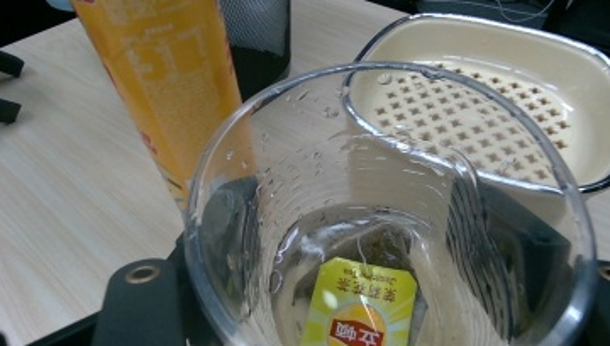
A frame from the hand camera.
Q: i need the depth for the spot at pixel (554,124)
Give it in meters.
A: Roughly 0.212 m from the viewpoint.
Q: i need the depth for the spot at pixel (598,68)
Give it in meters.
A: Roughly 0.208 m from the viewpoint.
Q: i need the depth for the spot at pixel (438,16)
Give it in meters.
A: Roughly 0.250 m from the viewpoint.
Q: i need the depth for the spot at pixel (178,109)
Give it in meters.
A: Roughly 0.199 m from the viewpoint.
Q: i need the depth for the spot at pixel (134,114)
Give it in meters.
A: Roughly 0.207 m from the viewpoint.
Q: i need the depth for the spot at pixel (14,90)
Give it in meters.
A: Roughly 0.443 m from the viewpoint.
